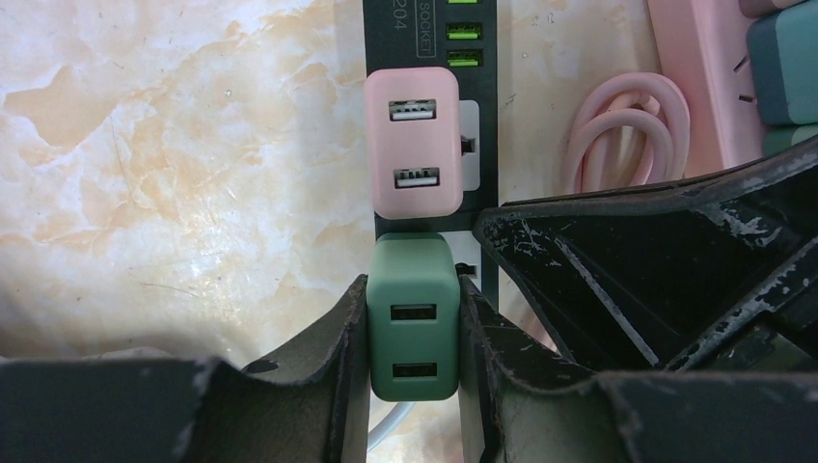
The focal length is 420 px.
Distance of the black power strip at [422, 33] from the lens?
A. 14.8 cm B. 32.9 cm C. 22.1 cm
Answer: A. 14.8 cm
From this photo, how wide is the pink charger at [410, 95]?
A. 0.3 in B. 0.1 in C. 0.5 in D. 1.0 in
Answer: D. 1.0 in
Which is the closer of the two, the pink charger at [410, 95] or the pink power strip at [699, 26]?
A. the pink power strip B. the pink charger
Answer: B. the pink charger
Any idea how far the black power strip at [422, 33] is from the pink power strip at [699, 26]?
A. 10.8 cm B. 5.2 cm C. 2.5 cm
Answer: A. 10.8 cm
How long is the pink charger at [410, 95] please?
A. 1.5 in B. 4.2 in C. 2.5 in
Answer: A. 1.5 in
